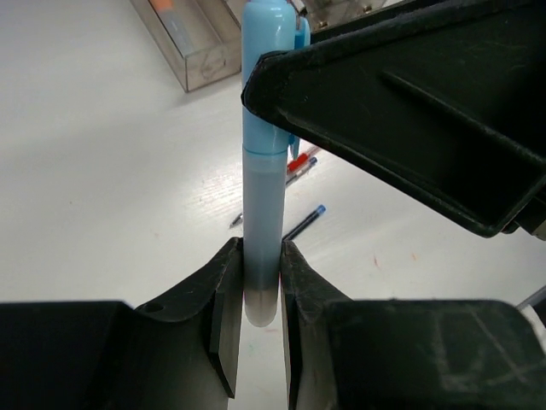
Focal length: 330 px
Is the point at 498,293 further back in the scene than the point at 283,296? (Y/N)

Y

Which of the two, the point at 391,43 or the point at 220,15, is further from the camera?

point at 220,15

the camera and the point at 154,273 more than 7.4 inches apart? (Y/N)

Y

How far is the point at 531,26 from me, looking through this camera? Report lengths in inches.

3.1

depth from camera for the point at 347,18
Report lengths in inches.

17.4

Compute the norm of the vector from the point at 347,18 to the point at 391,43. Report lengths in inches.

16.8

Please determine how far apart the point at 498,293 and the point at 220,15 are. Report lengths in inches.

19.5

